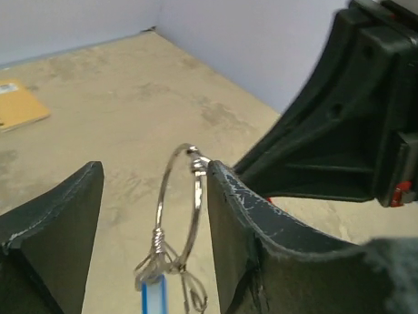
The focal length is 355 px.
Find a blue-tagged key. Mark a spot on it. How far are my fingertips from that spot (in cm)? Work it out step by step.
Where the fingertips would meet: pixel (154, 169), depth ≈ 14.8 cm
Blue-tagged key: pixel (153, 303), depth ≈ 27.8 cm
Forward = object depth − fingertip depth = 27.8 − 14.8 = 13.0 cm
Right of the fingertips ≈ -0.8 cm
Down from the fingertips ≈ 12.9 cm
Straight-line distance = √(forward² + right² + down²) = √(13.0² + (-0.8)² + 12.9²) = 18.3 cm
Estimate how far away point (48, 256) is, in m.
0.080
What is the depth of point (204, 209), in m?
0.499
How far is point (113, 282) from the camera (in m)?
0.382
